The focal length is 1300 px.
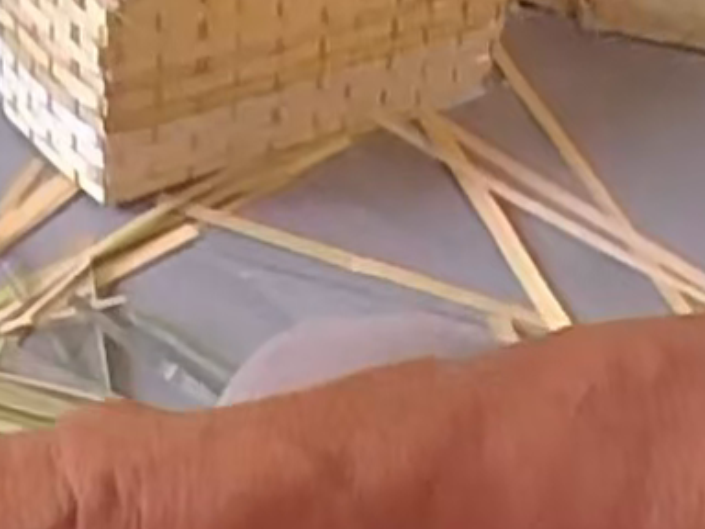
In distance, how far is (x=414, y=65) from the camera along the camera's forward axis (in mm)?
1198

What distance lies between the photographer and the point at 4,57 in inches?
45.07

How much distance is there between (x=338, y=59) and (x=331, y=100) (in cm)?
4.3

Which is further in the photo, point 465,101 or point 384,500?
point 465,101

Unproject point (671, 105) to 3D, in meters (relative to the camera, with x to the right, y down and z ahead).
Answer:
(0.323, -0.162, 1.333)

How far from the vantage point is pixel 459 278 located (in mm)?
1077

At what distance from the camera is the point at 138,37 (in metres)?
1.012

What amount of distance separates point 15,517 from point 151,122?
0.870m

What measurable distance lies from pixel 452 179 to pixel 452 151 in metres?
0.036

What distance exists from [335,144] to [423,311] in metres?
0.227

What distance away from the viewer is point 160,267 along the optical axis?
1037 millimetres

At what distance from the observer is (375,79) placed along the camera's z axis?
1.183 metres

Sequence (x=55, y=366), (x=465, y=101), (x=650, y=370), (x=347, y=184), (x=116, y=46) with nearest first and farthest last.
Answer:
1. (x=650, y=370)
2. (x=55, y=366)
3. (x=116, y=46)
4. (x=347, y=184)
5. (x=465, y=101)

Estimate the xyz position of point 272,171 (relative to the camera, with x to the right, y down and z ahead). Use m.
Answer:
(-0.073, -0.084, 1.173)

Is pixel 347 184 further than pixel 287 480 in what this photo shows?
Yes

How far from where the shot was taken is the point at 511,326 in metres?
1.047

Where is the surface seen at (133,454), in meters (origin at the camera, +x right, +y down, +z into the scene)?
(-0.040, 0.034, 0.235)

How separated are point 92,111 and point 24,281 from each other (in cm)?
15.1

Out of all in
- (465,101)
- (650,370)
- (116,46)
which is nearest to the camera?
(650,370)

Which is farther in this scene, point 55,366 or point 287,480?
point 55,366

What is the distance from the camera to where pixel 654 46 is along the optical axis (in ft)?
4.456

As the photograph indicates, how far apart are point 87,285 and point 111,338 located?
0.059 m

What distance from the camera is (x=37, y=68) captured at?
1.089 m
